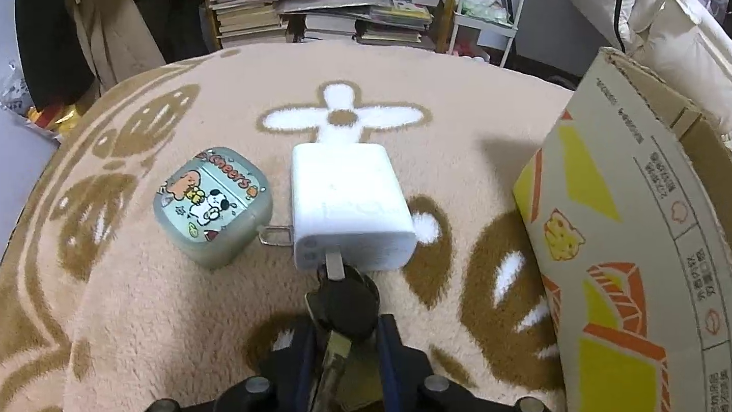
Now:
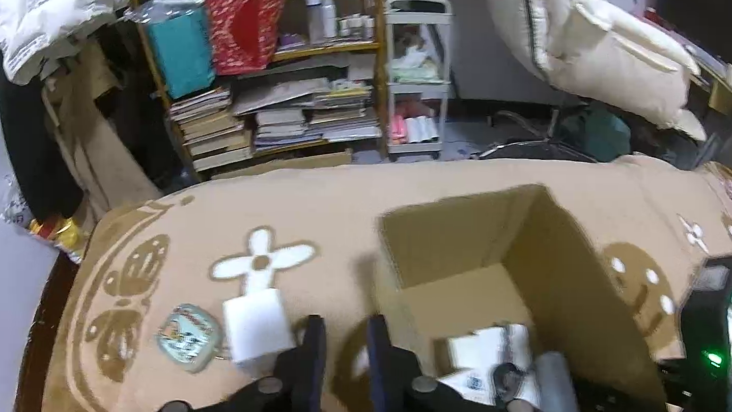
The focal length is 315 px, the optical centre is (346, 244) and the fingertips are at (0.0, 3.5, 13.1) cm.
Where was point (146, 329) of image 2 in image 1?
[141, 194]
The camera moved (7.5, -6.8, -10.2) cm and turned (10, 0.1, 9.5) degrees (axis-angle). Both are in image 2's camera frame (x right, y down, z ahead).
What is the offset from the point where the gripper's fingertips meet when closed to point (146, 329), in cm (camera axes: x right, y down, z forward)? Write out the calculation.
Same point in image 1: (141, 194)
Lens distortion: too large to triangulate
Depth ≈ 28.0 cm
Right of the camera ≈ -21.4 cm
Down from the camera ≈ 9.1 cm
From the fingertips = (right, down, depth) - fingertips = (-21.4, 9.1, 28.0) - (0.0, 3.5, 13.1) = (-21.4, 5.6, 14.9) cm
Between the fingers? no
